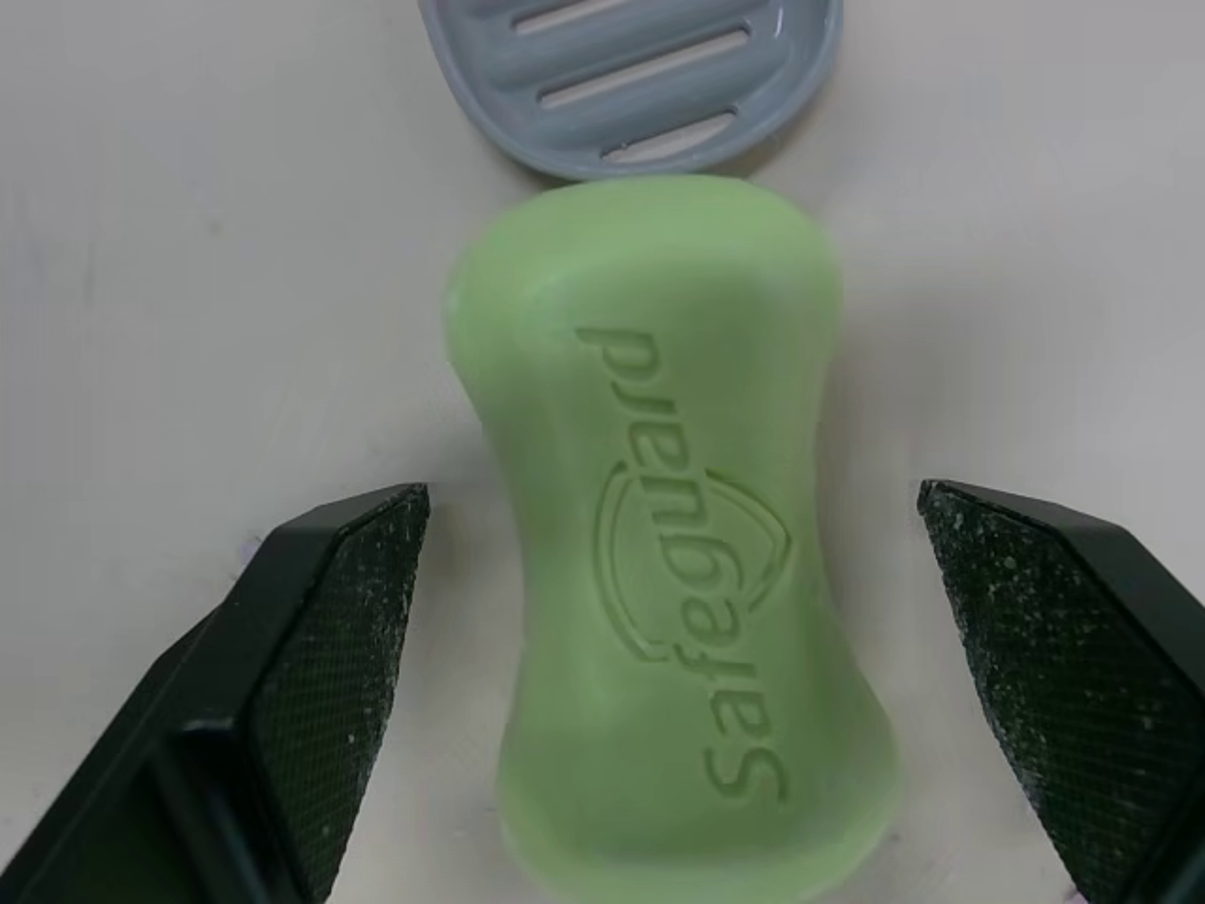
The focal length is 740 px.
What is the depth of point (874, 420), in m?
0.104
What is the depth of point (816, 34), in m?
0.099
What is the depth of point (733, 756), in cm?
7.9
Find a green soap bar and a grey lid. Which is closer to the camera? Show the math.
Green soap bar: at (701, 752), depth ~ 7.9 cm
Grey lid: at (718, 74), depth ~ 10.0 cm
Compare the depths: 7.9 < 10.0
Answer: green soap bar
